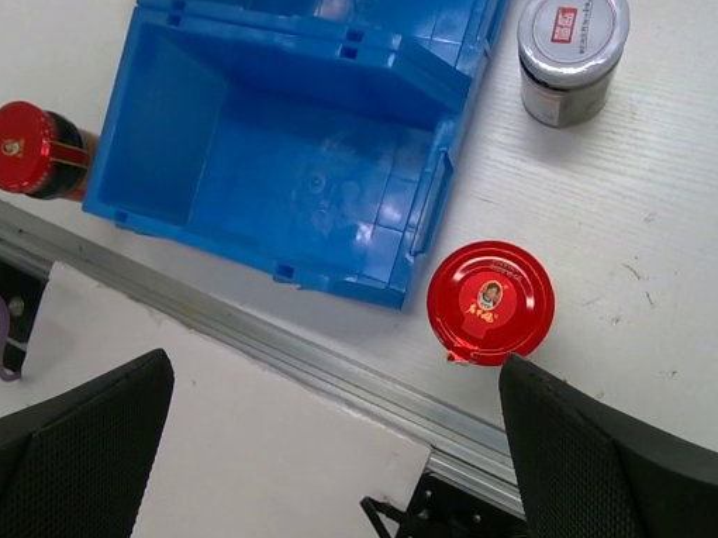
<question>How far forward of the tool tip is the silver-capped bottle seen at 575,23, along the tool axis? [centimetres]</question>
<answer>approximately 23.9 cm</answer>
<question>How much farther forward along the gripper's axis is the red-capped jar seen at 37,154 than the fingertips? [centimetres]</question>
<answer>approximately 23.8 cm</answer>
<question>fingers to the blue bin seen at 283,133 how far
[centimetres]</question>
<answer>approximately 36.3 cm</answer>
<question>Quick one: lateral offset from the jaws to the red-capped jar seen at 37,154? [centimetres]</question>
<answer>left: 22.0 cm</answer>
